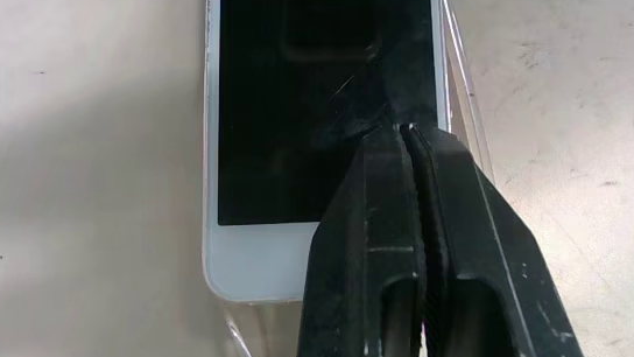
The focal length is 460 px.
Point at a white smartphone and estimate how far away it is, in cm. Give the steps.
Location: (325, 40)
Edge pixels: (207, 71), (446, 73)
Size in the image = sqrt((446 - 207)^2 + (73 - 71)^2) = 239 px
Real size ≈ 5.3 cm
Distance from the camera = focal length * real size / size in the image = 460 * 5.3 / 239 = 10.2 cm
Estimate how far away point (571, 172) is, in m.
0.112
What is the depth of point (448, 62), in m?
0.115
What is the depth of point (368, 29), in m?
0.105
